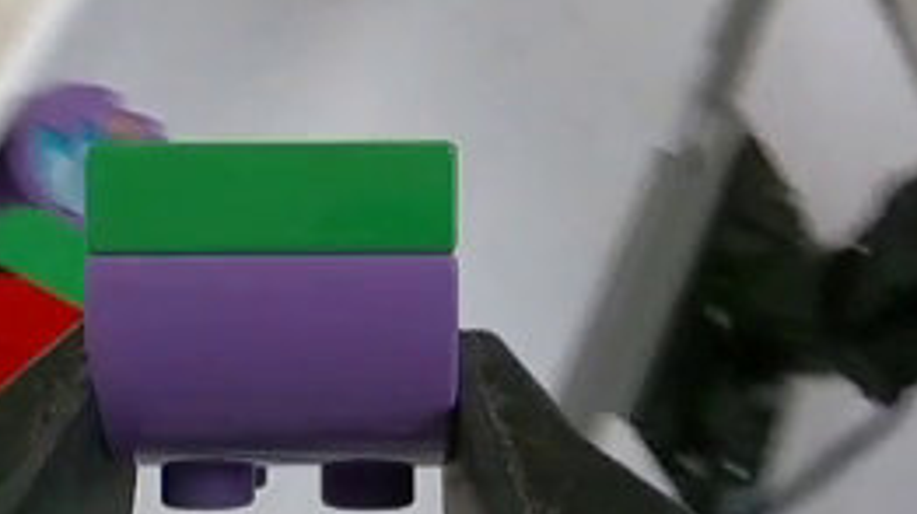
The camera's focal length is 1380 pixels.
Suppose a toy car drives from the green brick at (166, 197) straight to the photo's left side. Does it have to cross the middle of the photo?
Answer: no
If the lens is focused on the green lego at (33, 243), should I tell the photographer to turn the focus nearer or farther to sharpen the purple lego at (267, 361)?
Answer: nearer
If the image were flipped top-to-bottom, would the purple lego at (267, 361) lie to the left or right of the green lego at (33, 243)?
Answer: right
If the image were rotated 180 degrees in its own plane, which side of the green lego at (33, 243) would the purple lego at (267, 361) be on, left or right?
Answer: left
